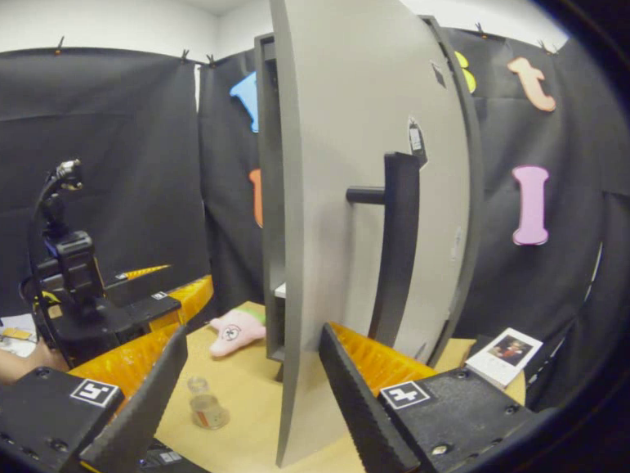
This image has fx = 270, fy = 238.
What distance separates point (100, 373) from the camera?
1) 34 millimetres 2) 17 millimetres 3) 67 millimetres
3
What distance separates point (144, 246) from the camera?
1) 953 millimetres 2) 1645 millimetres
1
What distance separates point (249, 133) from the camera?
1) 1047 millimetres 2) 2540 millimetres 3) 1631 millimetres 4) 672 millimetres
1
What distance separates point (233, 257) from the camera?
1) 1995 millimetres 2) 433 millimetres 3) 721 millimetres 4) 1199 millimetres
4
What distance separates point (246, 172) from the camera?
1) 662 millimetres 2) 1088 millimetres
2
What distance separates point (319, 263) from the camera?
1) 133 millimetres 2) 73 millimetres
1
